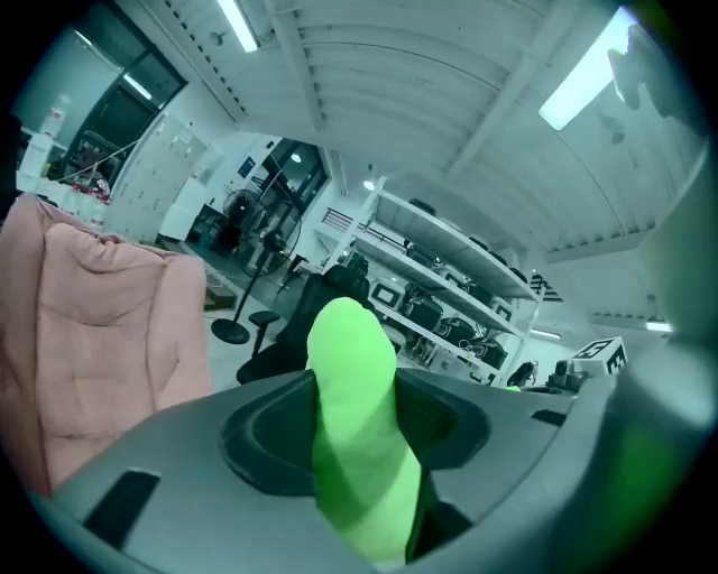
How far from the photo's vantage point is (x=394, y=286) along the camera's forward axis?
4.745ft

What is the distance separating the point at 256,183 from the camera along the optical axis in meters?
3.784

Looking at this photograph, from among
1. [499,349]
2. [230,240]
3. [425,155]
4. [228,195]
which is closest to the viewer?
[499,349]

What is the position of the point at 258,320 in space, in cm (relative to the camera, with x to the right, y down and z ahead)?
(-45.3, 14.4, 72.9)

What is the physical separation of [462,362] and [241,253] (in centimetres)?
488.8

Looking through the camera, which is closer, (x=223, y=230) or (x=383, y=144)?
(x=383, y=144)

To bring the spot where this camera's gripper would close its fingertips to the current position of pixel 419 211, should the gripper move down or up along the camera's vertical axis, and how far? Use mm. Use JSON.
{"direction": "up", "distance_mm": 699}

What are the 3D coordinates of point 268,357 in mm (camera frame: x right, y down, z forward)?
(-492, 387, 869)

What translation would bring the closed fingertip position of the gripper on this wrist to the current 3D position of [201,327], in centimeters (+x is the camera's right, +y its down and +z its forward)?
(-44.4, 5.6, 26.8)

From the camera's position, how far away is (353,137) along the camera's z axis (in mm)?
1815

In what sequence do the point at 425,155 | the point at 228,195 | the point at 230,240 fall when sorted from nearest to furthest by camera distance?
the point at 425,155 < the point at 228,195 < the point at 230,240

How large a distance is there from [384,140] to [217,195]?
10.896 feet

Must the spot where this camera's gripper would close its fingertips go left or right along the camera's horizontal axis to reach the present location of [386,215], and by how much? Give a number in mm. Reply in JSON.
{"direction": "right", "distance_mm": 314}

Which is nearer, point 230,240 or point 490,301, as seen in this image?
point 490,301

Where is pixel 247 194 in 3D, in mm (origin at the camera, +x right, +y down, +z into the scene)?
(-2533, -2256, 3290)

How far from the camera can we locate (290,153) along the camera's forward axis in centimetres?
412.2

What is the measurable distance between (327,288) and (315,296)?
0.096 meters

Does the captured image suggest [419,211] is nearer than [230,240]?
Yes

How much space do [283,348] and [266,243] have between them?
95.7cm

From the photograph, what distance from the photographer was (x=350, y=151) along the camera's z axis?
6.269 ft

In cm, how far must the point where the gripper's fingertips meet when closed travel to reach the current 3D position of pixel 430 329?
144.5

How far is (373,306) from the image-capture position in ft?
3.854

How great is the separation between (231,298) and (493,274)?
2937 millimetres

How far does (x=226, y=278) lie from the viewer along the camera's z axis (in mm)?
2034

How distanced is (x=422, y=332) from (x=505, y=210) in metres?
2.043

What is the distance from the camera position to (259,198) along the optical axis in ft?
13.455

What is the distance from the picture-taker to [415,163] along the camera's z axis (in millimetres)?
1745
